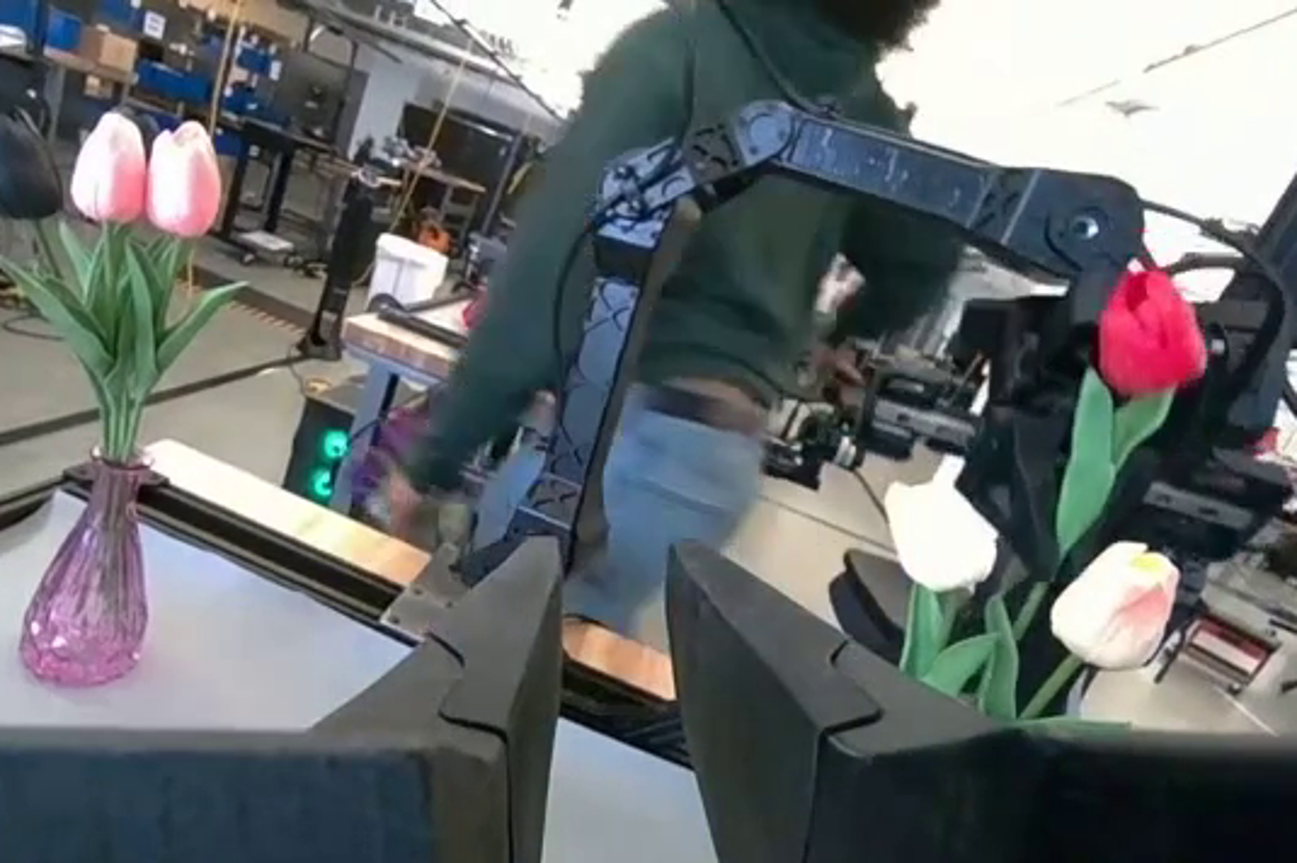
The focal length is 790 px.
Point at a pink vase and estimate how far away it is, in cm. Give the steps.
Position in the image: (86, 621)
Edges: (76, 684), (107, 463)
Apparent size = sqrt((107 - 76)^2 + (684 - 463)^2) = 223 px
Real size ≈ 13.8 cm
Distance from the camera = focal length * real size / apparent size = 790 * 13.8 / 223 = 48.9 cm
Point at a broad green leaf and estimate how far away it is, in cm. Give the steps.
Position in the image: (1140, 415)
Edges: (1113, 443), (1167, 390)
Apparent size = sqrt((1167 - 1113)^2 + (443 - 390)^2) = 76 px
Real size ≈ 3.6 cm
Distance from the camera = focal length * real size / apparent size = 790 * 3.6 / 76 = 37.4 cm
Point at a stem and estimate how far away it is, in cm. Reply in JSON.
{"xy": [1070, 665], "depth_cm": 29.7}
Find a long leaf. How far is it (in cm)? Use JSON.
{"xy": [175, 340], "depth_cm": 40.4}
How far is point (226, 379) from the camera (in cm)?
356.6
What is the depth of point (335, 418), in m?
2.188
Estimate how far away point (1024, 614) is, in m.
0.322
